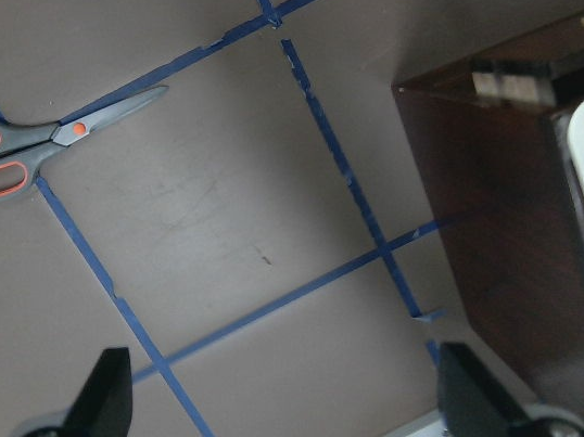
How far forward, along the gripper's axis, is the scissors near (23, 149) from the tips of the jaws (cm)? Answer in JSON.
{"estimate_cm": 23.0}
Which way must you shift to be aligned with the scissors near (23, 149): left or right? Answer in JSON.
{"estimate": "left"}
